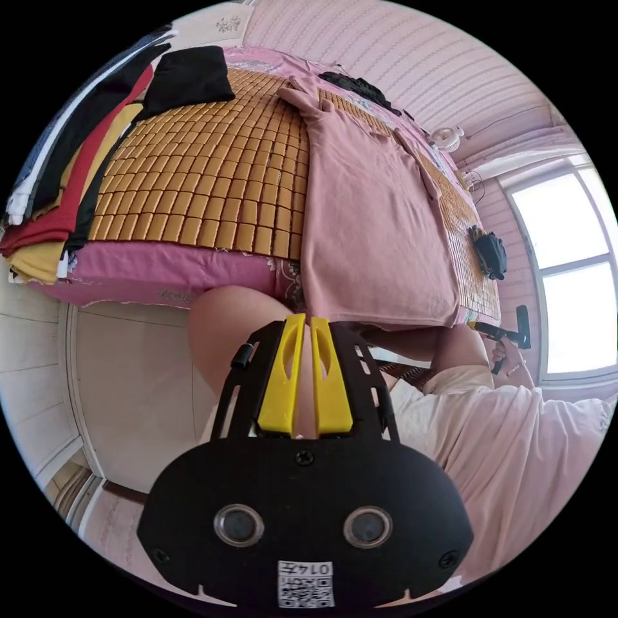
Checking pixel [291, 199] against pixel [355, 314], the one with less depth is pixel [291, 199].
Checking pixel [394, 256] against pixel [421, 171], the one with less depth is pixel [394, 256].
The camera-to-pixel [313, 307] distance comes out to 11.6 in.
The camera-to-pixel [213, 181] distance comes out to 9.0 in.
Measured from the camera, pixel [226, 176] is 9.4 in away.
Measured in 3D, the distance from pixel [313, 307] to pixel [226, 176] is 11.0 in.
